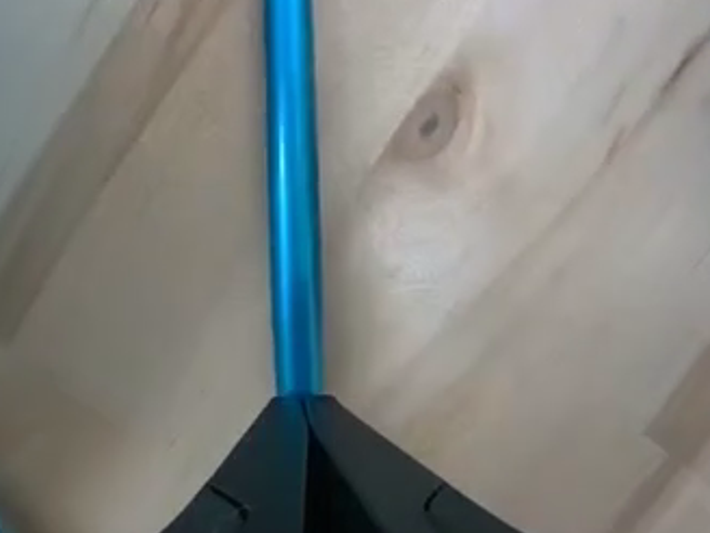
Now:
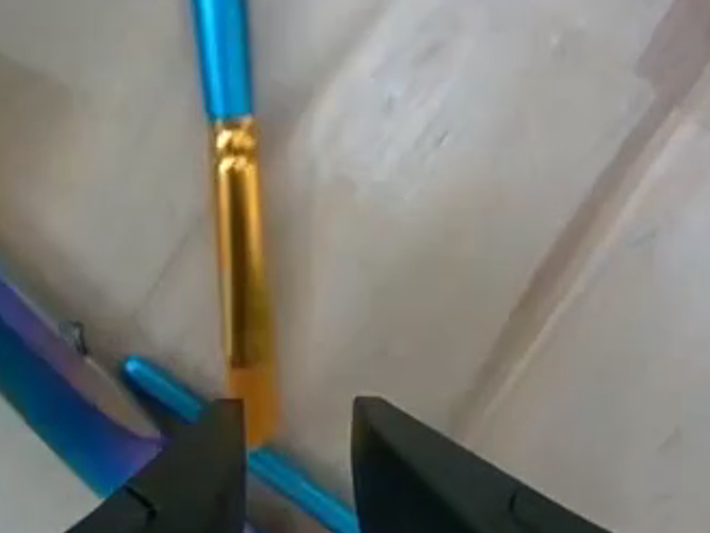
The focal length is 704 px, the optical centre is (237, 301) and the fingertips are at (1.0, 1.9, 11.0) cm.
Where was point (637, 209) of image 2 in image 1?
out of view
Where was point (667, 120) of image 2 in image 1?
[677, 476]
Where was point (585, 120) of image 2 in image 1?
[598, 473]
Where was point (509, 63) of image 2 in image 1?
[529, 421]
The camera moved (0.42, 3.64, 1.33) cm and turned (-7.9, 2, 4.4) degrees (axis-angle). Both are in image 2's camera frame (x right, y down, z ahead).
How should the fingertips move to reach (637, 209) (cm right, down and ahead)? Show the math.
Same point in image 1: out of view, so can't triangulate
Depth ≈ 11.6 cm
Right of the camera = (x - centre x) · depth / focal length = (637 - 237) · 11.6 / 704 = 6.6 cm
Down from the camera = (y - centre y) · depth / focal length = (209 - 301) · 11.6 / 704 = -1.5 cm
Offset = (right, down, depth) - fingertips = (6.6, -1.5, 11.6) - (1.0, 1.9, 11.0) = (5.6, -3.4, 0.6) cm
Is that point where the fingertips would close? no
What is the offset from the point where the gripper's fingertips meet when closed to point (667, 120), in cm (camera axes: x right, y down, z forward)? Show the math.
Same point in image 1: (677, 476)
Lens distortion: small
Corrected for the turn = (677, 476) rotated by (7.9, -2, -4.4) degrees = (643, 342)
Parallax in y = 342 - 120 = 222 px
Pixels from centre = 342 - 301 = 41 px
Depth = (focal length · move down - pixels from centre · move ahead) / parallax = (704 · 3.64 - 41 · 1.33) / 222 = (2562.56 - 54.53) / 222 = 2508.03 / 222 = 11.3 cm
Right of the camera = (x - centre x) · depth / focal length = (667 - 237) · 11.3 / 704 = 6.9 cm
Down from the camera = (y - centre y) · depth / focal length = (120 - 301) · 11.3 / 704 = -2.9 cm
Offset = (right, down, depth) - fingertips = (6.9, -2.9, 11.3) - (1.0, 1.9, 11.0) = (5.9, -4.8, 0.3) cm
Is that point where the fingertips would close? no
